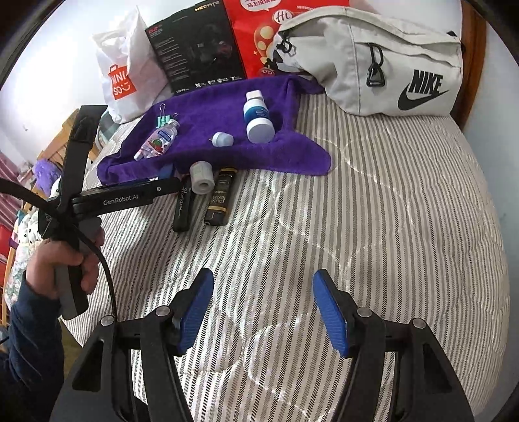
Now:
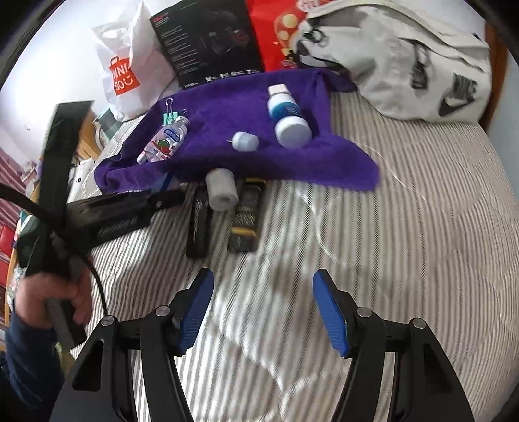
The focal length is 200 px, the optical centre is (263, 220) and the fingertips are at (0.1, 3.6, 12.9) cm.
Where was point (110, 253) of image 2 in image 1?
[111, 234]
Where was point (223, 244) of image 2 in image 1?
[201, 219]
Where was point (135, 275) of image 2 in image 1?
[131, 250]
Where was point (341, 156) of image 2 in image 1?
[297, 149]
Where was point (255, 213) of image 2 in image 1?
[227, 195]
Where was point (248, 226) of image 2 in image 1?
[221, 205]
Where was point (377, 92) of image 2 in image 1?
[339, 93]
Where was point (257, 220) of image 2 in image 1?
[228, 199]
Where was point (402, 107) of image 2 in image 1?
[362, 104]
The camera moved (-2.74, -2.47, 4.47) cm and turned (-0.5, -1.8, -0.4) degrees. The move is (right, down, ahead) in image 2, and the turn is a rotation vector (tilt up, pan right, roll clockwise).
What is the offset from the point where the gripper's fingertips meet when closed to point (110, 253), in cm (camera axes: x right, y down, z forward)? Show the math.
Same point in image 1: (111, 234)
Lens distortion: too large to triangulate
Estimated depth ≈ 21.1 cm
Right of the camera ≈ -20.8 cm
Down from the camera ≈ 4.4 cm
From the fingertips = (right, down, depth) - fingertips = (-20.8, 4.4, 21.1) - (0.1, 3.6, 12.9) = (-20.9, 0.8, 8.2) cm
Between the fingers? no
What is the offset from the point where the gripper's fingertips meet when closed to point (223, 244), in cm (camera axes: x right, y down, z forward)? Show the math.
Same point in image 1: (201, 219)
Lens distortion: small
Without the rotation = (201, 219) rotated by (0.5, 1.8, 0.4) degrees = (208, 217)
Disparity in y = 217 - 244 = -27 px
Pixels from centre = 217 - 220 = -3 px
Depth = (focal length × move down - pixels from centre × move ahead) / disparity = (200 × (-2.47) - (-3) × 4.47) / (-27) = (-494 - (-13.41)) / (-27) = -480.59 / (-27) = 17.8 cm
Right of the camera = (x - centre x) × depth / focal length = (223 - 263) × 17.8 / 200 = -3.6 cm
Down from the camera = (y - centre y) × depth / focal length = (244 - 220) × 17.8 / 200 = 2.1 cm
From the fingertips = (right, down, depth) - fingertips = (-3.6, 2.1, 17.8) - (0.1, 3.6, 12.9) = (-3.7, -1.5, 4.9) cm
Between the fingers? no
